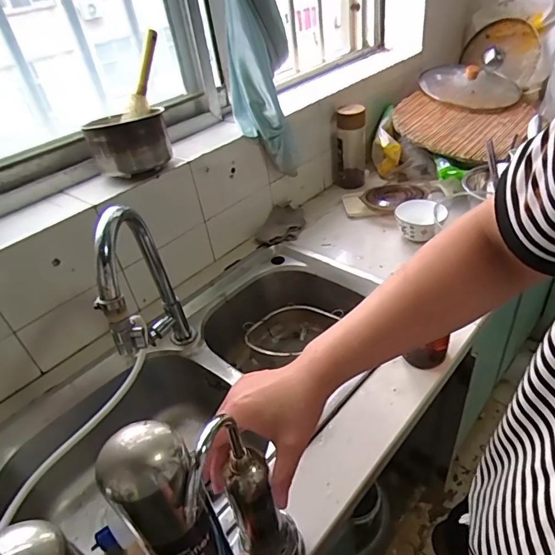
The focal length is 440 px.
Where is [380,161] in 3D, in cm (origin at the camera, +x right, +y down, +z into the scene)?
(28.3, -31.8, 121.2)

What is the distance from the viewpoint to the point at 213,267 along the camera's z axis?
3.285 ft

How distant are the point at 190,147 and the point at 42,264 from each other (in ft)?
1.337

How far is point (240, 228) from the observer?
40.74 inches

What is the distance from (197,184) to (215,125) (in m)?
0.204

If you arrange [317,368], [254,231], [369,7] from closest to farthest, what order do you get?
1. [317,368]
2. [254,231]
3. [369,7]

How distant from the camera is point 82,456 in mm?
792

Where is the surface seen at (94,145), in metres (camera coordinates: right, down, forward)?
(-0.308, -0.222, 0.775)

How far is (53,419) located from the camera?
0.728 meters

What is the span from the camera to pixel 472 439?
4.522ft

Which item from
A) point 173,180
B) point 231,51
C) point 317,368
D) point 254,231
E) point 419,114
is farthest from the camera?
point 419,114

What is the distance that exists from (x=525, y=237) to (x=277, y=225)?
30.48 inches

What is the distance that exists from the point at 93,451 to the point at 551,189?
2.695ft

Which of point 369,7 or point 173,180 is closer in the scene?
point 173,180

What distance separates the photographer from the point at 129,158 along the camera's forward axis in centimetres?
78.0

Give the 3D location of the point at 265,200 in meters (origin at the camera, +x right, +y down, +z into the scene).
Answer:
(-0.027, -0.184, 1.066)

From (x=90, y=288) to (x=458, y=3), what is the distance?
1.374 metres

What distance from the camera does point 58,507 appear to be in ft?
2.455

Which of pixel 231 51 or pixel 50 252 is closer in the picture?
pixel 50 252

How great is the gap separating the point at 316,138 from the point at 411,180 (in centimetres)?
30.0

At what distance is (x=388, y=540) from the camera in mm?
1048

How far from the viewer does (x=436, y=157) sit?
3.524ft
